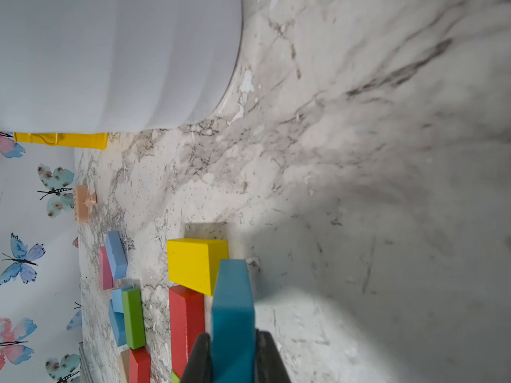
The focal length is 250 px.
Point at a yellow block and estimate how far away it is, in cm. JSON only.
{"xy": [194, 256], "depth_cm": 16.1}
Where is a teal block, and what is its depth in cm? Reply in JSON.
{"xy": [233, 302], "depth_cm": 9.1}
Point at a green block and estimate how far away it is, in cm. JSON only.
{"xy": [130, 295], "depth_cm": 29.0}
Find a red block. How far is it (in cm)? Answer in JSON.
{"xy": [184, 298], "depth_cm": 17.6}
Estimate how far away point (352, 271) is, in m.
0.10
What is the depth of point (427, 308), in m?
0.08
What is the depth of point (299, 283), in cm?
11.5
